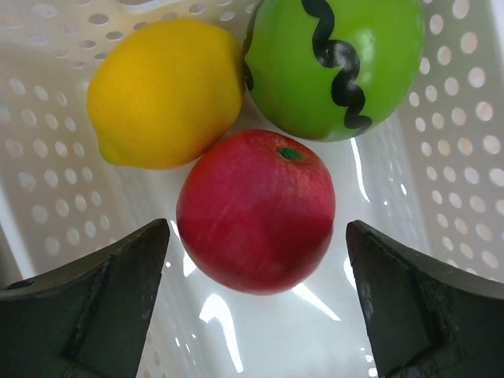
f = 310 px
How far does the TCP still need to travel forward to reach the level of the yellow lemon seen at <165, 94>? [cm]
3.6

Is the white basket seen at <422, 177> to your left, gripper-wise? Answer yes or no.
No.

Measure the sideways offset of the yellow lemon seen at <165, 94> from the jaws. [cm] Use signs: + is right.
-4.1

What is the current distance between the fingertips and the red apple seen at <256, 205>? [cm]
3.1

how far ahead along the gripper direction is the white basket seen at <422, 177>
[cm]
4.6

